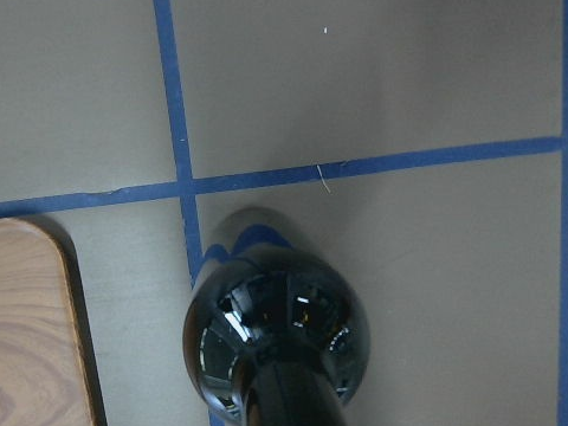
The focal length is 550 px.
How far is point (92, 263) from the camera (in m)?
0.361
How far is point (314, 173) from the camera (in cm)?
34.8
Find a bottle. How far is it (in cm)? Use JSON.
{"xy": [276, 335], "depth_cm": 18.6}
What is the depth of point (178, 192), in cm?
35.1
